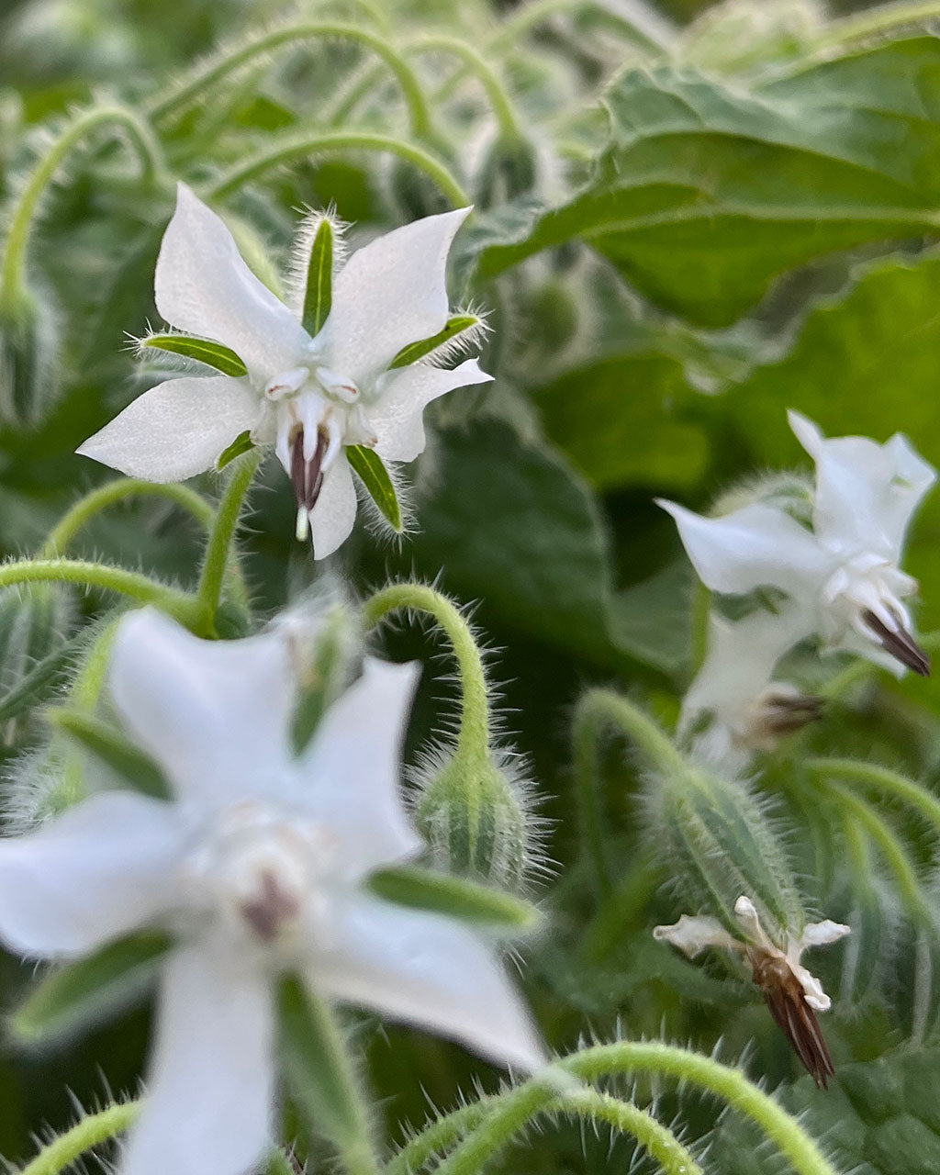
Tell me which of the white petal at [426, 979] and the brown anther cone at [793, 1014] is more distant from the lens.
The brown anther cone.

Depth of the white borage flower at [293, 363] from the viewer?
Around 11.3 centimetres.

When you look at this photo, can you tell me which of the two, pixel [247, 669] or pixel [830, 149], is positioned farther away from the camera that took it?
Pixel [830, 149].

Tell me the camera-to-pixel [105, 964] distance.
Around 9.1 centimetres.

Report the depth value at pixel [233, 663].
Around 9.2 centimetres.

